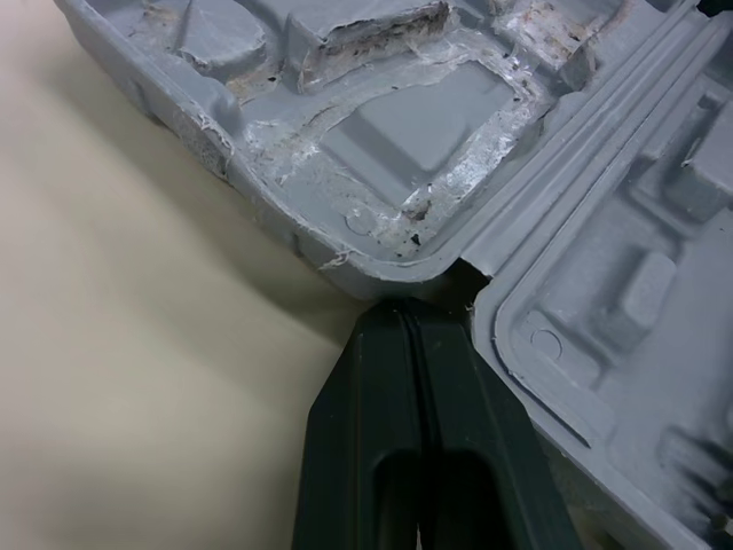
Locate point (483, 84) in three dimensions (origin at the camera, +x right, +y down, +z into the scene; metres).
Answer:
(0.035, -0.057, 0.130)

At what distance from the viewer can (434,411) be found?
0.199ft

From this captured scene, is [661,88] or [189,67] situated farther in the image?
[661,88]

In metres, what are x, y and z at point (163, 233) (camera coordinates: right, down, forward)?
(-0.044, -0.010, 0.099)

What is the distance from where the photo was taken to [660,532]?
69 mm

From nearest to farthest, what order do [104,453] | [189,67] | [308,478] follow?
[308,478] → [104,453] → [189,67]

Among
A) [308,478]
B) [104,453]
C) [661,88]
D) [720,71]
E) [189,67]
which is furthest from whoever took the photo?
[720,71]

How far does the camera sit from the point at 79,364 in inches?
3.32

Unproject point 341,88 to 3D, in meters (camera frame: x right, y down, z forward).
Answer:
(-0.006, -0.049, 0.116)

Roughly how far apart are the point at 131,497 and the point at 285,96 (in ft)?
0.30

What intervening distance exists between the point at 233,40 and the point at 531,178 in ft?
0.25

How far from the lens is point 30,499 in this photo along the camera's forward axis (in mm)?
74

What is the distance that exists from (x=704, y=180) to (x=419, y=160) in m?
0.08

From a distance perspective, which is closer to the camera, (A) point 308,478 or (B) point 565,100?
(A) point 308,478

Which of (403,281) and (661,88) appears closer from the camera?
(403,281)

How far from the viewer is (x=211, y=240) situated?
99mm

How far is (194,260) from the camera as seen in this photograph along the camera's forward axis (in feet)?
0.32

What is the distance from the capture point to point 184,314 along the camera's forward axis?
0.09 meters

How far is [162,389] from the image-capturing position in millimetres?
85

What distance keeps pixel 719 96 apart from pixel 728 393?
10.6 cm

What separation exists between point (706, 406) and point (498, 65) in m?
0.11

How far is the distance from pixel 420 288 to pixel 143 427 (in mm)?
57

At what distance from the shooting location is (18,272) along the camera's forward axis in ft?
0.29
